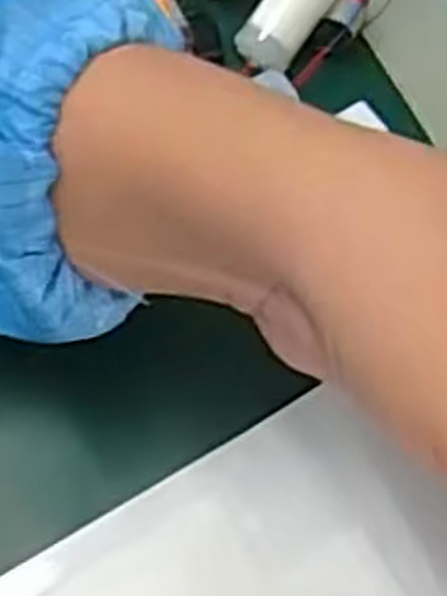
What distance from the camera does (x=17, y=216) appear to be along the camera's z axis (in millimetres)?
245

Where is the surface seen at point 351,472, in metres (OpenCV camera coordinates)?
(0.037, 0.051, 0.326)

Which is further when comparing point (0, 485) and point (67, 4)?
point (0, 485)

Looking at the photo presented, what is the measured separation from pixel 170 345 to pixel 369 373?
0.430ft

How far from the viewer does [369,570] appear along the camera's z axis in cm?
31.8

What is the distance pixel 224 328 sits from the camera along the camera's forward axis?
1.135 ft

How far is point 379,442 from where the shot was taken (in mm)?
326

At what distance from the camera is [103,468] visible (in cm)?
33.0

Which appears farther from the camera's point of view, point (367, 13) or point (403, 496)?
point (367, 13)

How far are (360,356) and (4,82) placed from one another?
0.319 feet

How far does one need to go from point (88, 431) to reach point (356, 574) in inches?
3.49

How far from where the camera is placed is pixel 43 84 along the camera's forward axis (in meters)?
0.243

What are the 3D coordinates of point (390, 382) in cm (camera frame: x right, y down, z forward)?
(3.3, 1.7, 22.0)

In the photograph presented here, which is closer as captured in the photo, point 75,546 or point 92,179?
point 92,179

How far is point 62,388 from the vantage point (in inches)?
13.35

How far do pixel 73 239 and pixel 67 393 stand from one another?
9.1 cm

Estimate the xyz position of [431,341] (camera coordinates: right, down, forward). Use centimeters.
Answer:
(4.0, 0.8, 21.5)

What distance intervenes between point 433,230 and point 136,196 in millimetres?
66

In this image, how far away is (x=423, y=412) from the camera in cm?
21.8

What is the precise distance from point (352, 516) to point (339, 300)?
0.120 m

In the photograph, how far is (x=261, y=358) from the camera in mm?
343

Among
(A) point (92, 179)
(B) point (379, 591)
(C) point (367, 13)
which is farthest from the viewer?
(C) point (367, 13)

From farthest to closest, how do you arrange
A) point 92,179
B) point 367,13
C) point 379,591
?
point 367,13 → point 379,591 → point 92,179
